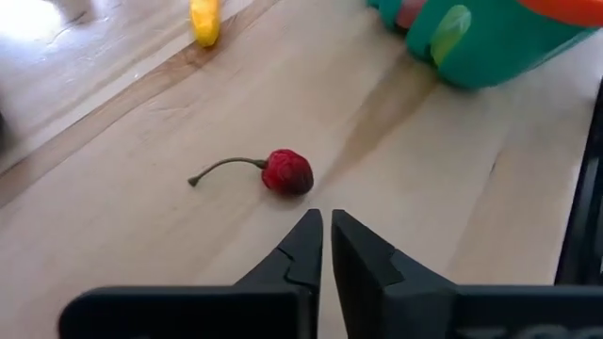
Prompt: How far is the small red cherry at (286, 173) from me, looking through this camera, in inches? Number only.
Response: 5.2

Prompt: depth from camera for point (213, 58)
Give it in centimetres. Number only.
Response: 16.9

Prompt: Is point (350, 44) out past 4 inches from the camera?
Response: yes

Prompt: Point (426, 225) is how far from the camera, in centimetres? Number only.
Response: 15.3

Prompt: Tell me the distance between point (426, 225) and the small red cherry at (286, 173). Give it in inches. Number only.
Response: 3.0

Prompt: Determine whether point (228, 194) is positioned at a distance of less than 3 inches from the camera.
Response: no

